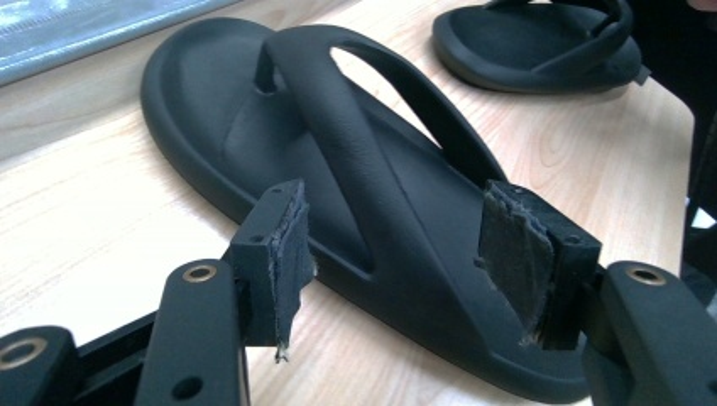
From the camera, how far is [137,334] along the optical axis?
0.217 feet

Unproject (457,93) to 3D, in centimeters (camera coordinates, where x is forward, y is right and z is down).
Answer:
(29.0, 7.8, -8.7)

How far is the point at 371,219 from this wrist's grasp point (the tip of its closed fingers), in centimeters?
3.9

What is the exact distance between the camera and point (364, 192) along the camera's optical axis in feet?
0.500

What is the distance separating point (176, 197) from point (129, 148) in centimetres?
3.6

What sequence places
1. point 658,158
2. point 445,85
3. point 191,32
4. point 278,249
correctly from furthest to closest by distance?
1. point 658,158
2. point 445,85
3. point 191,32
4. point 278,249

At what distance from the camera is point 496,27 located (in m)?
0.322

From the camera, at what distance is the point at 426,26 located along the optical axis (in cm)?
32.5

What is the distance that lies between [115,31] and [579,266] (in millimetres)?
250

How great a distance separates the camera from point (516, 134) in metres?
0.290

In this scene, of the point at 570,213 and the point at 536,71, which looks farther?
the point at 536,71

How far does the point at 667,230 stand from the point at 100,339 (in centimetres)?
37.4

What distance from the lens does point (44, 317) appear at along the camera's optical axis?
0.448ft

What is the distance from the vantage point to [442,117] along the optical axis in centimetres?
19.8

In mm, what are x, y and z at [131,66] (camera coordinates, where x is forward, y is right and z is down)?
(203, -127, -76)

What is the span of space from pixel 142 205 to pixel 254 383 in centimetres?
9.4

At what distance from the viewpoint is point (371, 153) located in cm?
15.4

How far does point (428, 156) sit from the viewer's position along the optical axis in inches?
8.22

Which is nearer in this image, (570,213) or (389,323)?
(389,323)

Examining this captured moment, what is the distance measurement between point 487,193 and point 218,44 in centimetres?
17.7

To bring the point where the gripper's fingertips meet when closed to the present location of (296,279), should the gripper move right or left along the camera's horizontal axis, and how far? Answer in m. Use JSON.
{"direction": "left", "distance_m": 0.025}

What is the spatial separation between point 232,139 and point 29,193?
0.087 m

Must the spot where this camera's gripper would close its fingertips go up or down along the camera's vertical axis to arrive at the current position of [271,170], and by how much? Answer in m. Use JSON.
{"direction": "up", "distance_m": 0.024}

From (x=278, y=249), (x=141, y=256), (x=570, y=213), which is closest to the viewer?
(x=278, y=249)

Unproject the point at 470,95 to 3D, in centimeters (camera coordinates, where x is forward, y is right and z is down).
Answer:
(29.5, 9.0, -8.7)

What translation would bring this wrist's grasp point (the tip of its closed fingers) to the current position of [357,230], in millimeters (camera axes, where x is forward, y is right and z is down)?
(54, -10, 5)

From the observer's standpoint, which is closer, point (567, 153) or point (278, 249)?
point (278, 249)
